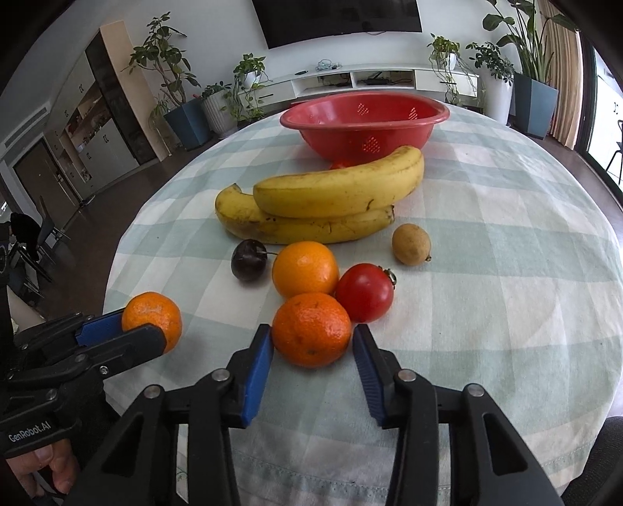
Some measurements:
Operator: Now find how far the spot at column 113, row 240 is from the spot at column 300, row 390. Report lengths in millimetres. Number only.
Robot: 2145
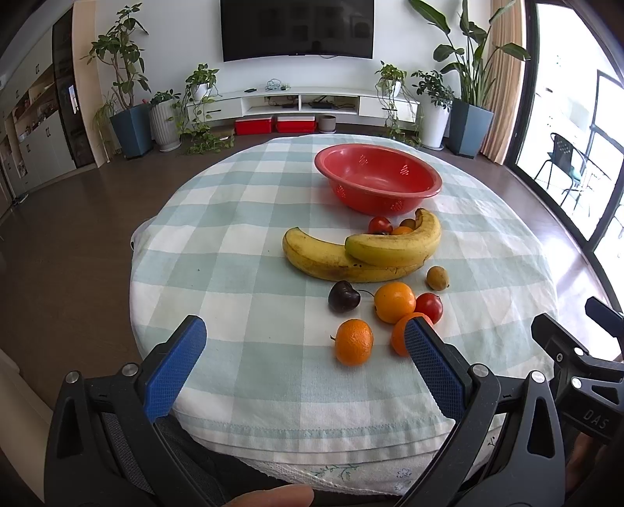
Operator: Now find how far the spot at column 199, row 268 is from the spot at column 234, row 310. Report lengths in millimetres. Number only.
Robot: 76
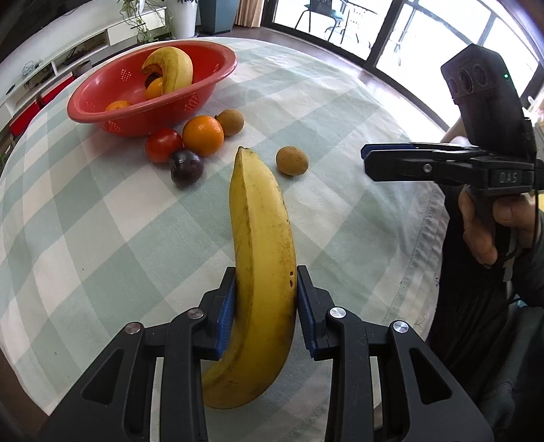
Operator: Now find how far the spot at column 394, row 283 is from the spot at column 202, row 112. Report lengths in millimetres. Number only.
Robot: 254
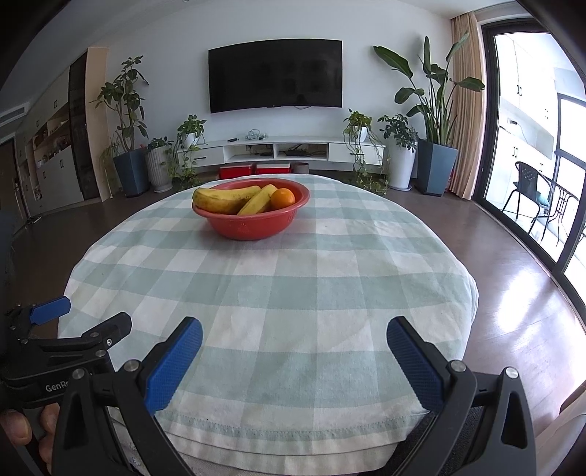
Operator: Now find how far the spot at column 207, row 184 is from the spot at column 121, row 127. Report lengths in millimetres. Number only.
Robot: 2333
